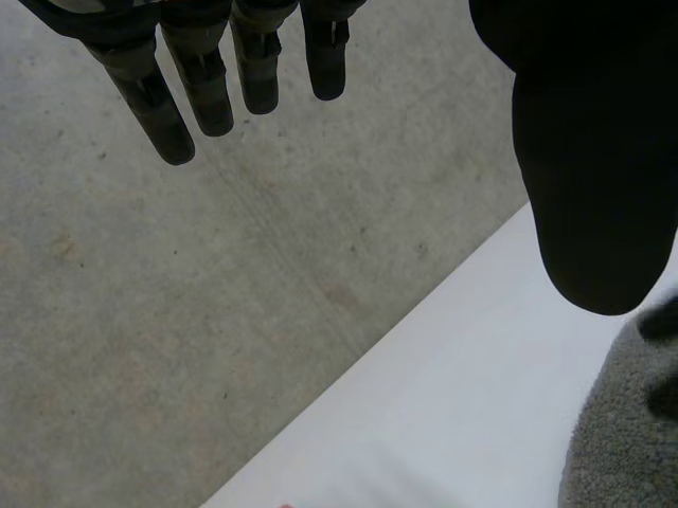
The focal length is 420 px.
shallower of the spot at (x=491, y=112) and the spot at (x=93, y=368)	spot at (x=93, y=368)
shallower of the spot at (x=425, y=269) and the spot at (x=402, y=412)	spot at (x=402, y=412)
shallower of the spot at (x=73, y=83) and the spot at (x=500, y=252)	spot at (x=73, y=83)
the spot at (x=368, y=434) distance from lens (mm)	477
